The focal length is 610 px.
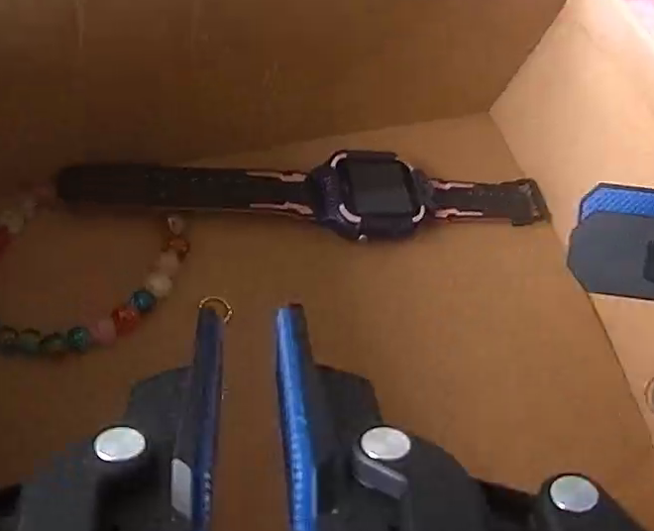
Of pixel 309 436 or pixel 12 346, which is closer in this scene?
pixel 309 436

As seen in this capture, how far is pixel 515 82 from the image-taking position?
0.309 meters

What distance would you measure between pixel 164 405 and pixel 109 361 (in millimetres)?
135

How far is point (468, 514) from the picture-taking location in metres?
0.069

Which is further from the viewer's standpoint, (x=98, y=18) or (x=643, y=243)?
(x=98, y=18)

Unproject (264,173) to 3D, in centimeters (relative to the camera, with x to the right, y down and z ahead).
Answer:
(-2.7, -3.9, 25.7)

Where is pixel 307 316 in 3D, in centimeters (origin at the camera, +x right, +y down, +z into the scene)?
(-0.8, 2.1, 24.8)

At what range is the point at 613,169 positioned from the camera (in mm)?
268

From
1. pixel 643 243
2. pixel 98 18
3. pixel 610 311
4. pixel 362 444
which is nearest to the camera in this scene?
pixel 362 444

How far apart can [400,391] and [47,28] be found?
7.49 inches

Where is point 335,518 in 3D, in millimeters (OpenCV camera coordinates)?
(2, 32, 73)

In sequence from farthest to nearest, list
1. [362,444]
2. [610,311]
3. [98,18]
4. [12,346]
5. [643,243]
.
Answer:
[610,311], [12,346], [98,18], [643,243], [362,444]

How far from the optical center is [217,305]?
237 millimetres

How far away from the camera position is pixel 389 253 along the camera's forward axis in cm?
27.3

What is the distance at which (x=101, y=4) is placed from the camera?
0.541ft

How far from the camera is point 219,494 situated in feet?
0.679

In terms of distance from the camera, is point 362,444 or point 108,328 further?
point 108,328

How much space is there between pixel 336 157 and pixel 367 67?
0.139 ft

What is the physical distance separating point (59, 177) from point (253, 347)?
0.102 m

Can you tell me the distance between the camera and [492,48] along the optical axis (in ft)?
0.902

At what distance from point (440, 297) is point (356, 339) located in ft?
0.154

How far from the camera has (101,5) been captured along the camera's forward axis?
0.165 metres

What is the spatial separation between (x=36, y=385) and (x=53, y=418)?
0.045ft
